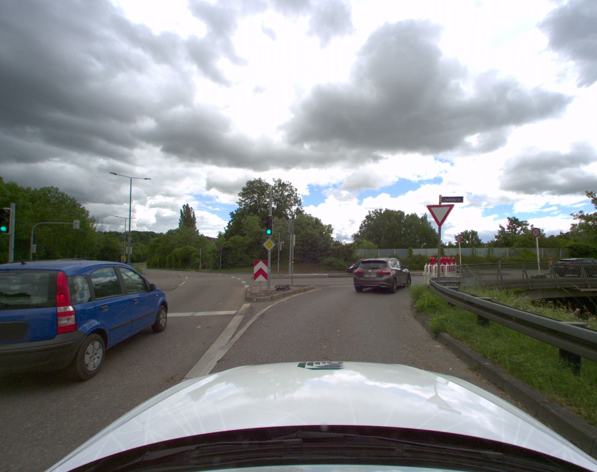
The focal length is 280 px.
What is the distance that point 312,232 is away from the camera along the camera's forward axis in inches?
1270

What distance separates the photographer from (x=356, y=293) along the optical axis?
39.1 feet

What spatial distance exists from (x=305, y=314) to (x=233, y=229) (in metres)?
37.5

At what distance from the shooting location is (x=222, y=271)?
107ft

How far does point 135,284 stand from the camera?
515cm

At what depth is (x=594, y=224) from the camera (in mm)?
31979

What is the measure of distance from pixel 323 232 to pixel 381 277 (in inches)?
922

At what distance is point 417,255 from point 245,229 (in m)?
24.0

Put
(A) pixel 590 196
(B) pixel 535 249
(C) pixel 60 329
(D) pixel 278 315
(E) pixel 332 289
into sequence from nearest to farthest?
(C) pixel 60 329 < (D) pixel 278 315 < (E) pixel 332 289 < (B) pixel 535 249 < (A) pixel 590 196

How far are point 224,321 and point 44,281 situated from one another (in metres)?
3.79

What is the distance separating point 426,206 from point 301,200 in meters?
34.1

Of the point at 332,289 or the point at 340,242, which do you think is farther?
the point at 340,242

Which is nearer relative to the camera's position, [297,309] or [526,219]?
[297,309]

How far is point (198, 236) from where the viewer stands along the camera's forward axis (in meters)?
62.8

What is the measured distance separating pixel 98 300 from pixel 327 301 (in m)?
6.92

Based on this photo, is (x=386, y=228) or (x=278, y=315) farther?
(x=386, y=228)

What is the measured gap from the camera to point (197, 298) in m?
10.9

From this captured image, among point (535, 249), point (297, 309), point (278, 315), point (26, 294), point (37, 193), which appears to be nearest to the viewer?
point (26, 294)

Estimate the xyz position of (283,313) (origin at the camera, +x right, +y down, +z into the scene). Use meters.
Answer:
(-0.38, 2.12, 7.63)

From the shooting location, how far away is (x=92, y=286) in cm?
389

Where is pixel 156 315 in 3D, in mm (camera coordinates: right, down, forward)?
(-2796, 1567, 5654)

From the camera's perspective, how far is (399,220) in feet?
181

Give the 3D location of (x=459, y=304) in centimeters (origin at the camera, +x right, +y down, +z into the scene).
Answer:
(333, 138, 545)
